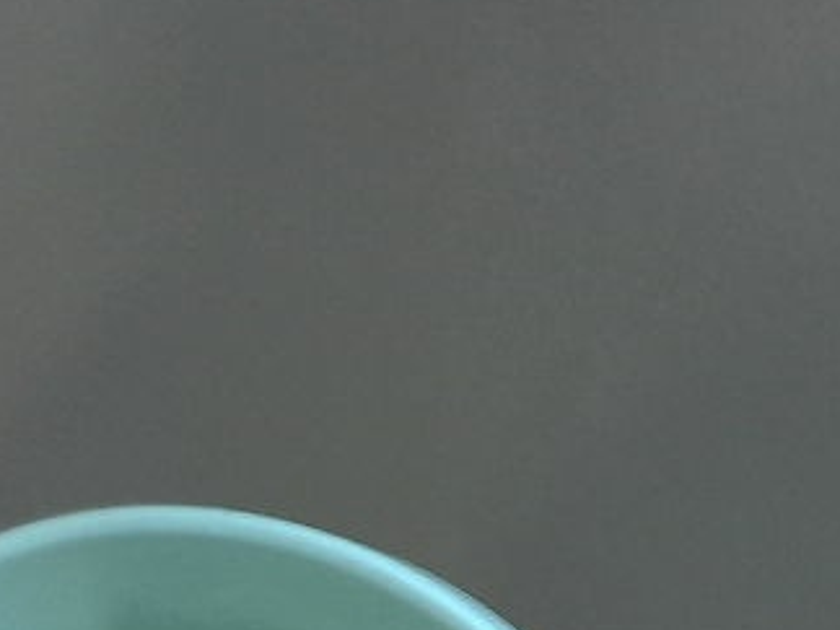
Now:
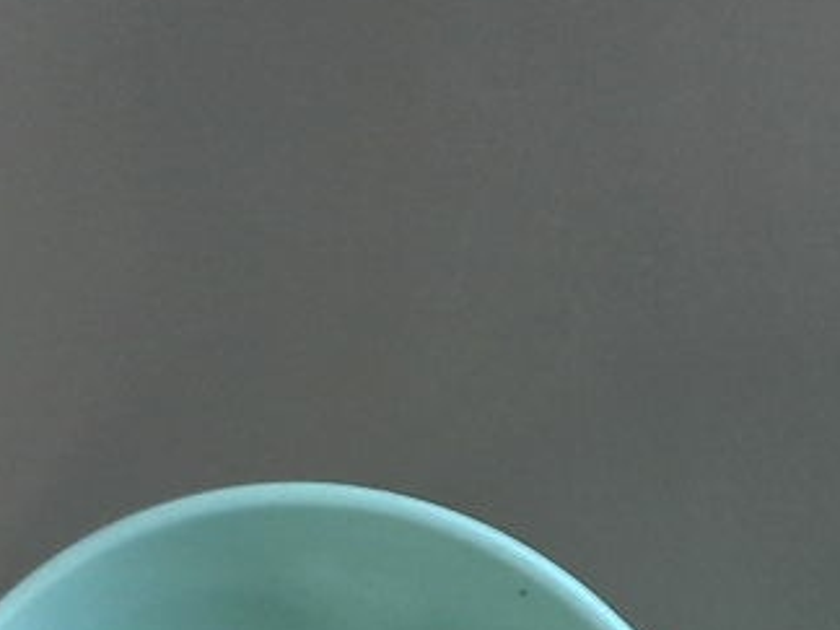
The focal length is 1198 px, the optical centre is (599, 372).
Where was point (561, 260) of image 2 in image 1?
[583, 306]
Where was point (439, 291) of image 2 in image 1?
[468, 335]
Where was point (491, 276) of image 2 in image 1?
[517, 321]
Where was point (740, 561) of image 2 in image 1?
[753, 591]
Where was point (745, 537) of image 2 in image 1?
[758, 569]
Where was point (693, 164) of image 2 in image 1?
[708, 215]
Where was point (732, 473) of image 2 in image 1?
[745, 508]
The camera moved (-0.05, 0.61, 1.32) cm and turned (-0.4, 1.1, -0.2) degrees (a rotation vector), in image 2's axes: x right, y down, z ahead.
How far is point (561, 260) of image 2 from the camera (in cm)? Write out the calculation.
Same point in image 1: (583, 306)
Lens distortion: small
Without the rotation = (583, 306) rotated by (0.4, -1.1, 0.2) degrees = (560, 297)
Disparity in y = 297 - 260 = 37 px
Pixels from centre = 297 - 372 = -75 px
Depth = (focal length * move down - pixels from centre * move ahead) / disparity = (1198 * 0.61 - (-75) * 1.32) / 37 = (730.78 - (-99)) / 37 = 829.78 / 37 = 22.4 cm
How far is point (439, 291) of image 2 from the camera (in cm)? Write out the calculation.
Same point in image 1: (468, 335)
Lens distortion: small
Without the rotation = (468, 335) rotated by (0.4, -1.1, 0.2) degrees = (445, 326)
Disparity in y = 326 - 291 = 35 px
Pixels from centre = 326 - 372 = -46 px
Depth = (focal length * move down - pixels from centre * move ahead) / disparity = (1198 * 0.61 - (-46) * 1.32) / 35 = (730.78 - (-60.72)) / 35 = 791.5 / 35 = 22.6 cm
